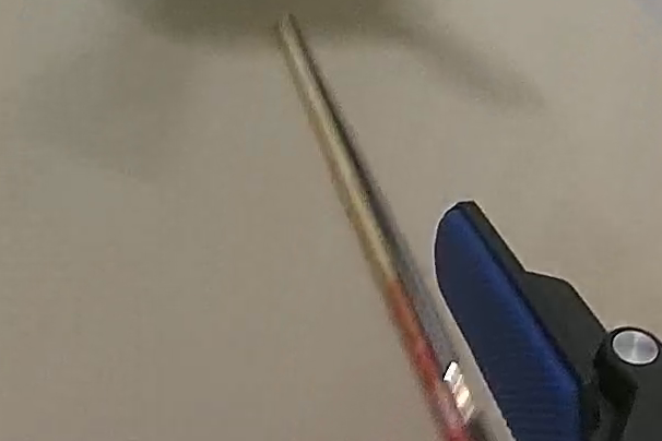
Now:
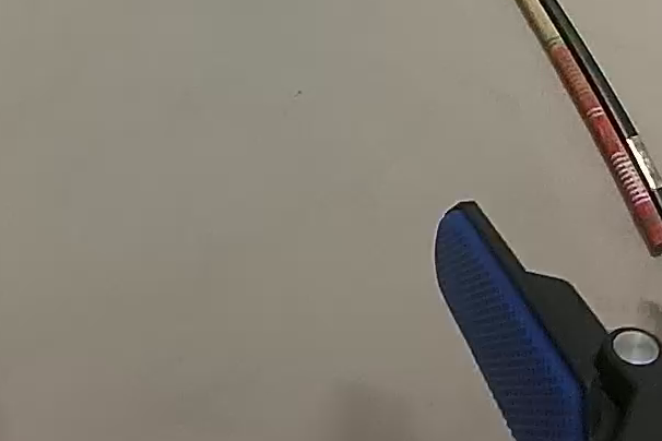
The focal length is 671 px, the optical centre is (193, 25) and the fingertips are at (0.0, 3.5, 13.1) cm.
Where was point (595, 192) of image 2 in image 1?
[417, 415]
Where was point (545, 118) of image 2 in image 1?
[380, 347]
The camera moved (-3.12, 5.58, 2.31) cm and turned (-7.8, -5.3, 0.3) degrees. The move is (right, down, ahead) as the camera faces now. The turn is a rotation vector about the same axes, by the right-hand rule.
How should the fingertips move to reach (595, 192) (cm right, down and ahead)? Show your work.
In image 1: (417, 415)
Lens distortion: too large to triangulate
Depth ~ 17.3 cm
Right of the camera ~ 12.2 cm
Down from the camera ~ 5.1 cm
Offset = (right, down, depth) - fingertips = (12.2, 5.1, 17.3) - (0.0, 3.5, 13.1) = (12.2, 1.6, 4.2) cm
Between the fingers? no
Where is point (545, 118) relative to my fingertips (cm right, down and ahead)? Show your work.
In image 1: (380, 347)
Lens distortion: too large to triangulate
Depth ~ 19.2 cm
Right of the camera ~ 11.3 cm
Down from the camera ~ 3.0 cm
Offset = (right, down, depth) - fingertips = (11.3, 3.0, 19.2) - (0.0, 3.5, 13.1) = (11.3, -0.5, 6.1) cm
Between the fingers? no
